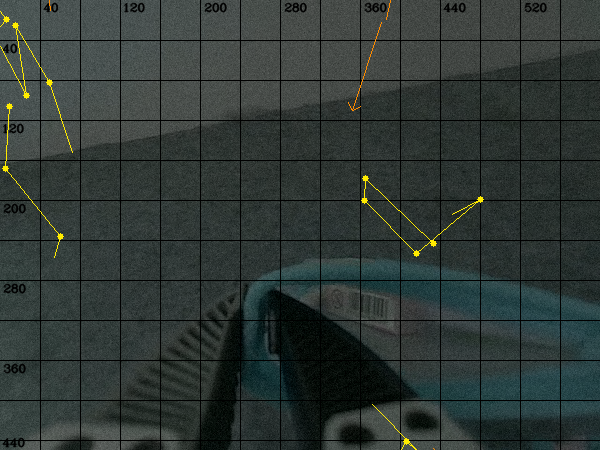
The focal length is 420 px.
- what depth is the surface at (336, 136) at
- approx. 0.453 metres
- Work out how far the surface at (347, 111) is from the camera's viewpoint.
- approx. 0.479 metres
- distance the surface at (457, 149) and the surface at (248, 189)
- approx. 0.210 metres
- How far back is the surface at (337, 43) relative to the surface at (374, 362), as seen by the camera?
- approx. 0.383 metres
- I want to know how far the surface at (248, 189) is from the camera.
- approx. 0.415 metres
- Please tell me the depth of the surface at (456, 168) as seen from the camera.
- approx. 0.401 metres
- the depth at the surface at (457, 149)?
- approx. 0.418 metres
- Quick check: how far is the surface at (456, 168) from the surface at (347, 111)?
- approx. 0.143 metres
